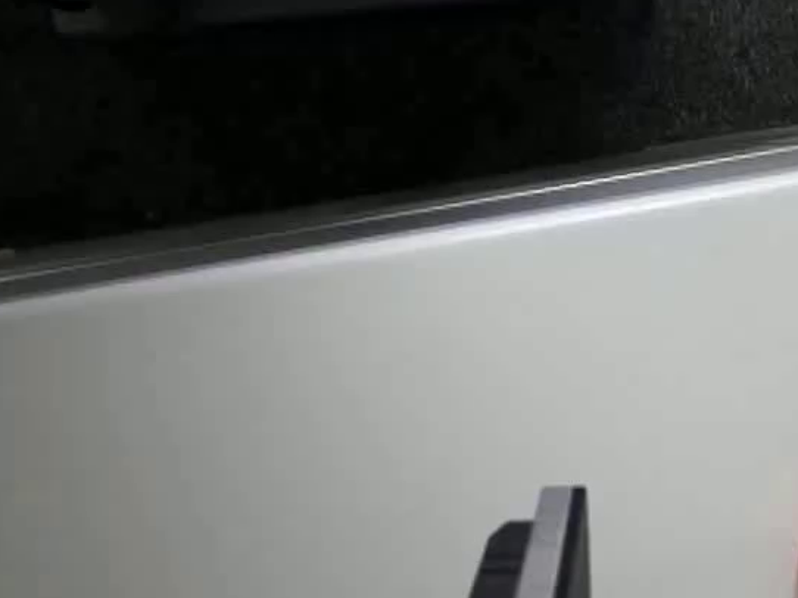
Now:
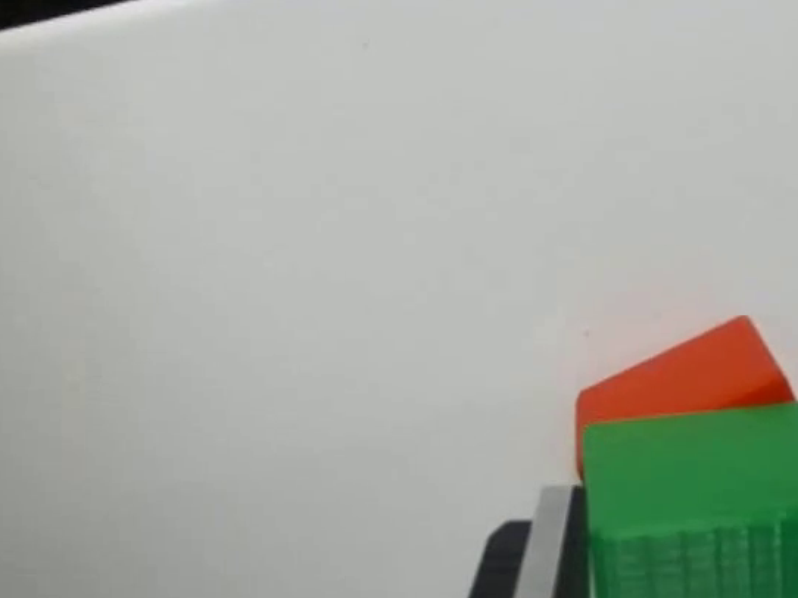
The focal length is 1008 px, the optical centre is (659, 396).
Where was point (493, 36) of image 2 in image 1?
[775, 260]
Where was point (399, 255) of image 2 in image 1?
[681, 424]
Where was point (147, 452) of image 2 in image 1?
[451, 583]
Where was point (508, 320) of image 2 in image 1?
[758, 478]
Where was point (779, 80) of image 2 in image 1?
out of view
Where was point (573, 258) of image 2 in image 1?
out of view
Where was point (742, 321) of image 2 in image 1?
out of view
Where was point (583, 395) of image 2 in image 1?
out of view
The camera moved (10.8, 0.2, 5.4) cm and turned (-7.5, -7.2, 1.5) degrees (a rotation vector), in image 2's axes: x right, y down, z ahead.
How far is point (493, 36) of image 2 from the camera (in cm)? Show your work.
Same point in image 1: (775, 260)
Lens distortion: small
With the camera's turn undone = (775, 260) rotated by (7.5, 7.2, -1.5) degrees = (906, 113)
Shift in x = 906 - 493 = 413 px
Pixels from centre = 906 - 659 = 247 px
Depth = (focal length * move right - pixels from centre * move ahead) / shift = (1008 * 10.8 - 247 * 5.4) / 413 = (10886.4 - 1333.8) / 413 = 9552.6 / 413 = 23.1 cm
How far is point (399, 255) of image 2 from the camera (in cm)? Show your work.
Same point in image 1: (681, 424)
Lens distortion: small
With the camera's turn undone = (681, 424) rotated by (7.5, 7.2, -1.5) degrees = (808, 289)
Shift in x = 808 - 399 = 409 px
Pixels from centre = 808 - 659 = 149 px
Depth = (focal length * move right - pixels from centre * move ahead) / shift = (1008 * 10.8 - 149 * 5.4) / 409 = (10886.4 - 804.6) / 409 = 10081.8 / 409 = 24.6 cm
